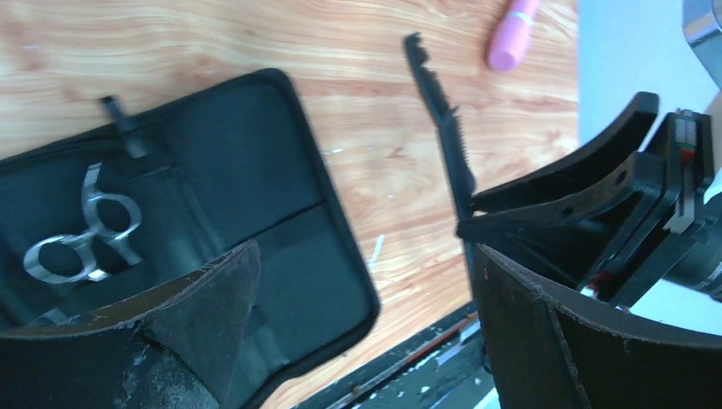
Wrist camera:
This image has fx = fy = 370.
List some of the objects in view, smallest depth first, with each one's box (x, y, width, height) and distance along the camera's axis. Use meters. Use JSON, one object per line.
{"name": "scissors", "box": [23, 163, 119, 121], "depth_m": 0.201}
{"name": "pink bottle", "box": [487, 0, 54, 72], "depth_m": 0.442}

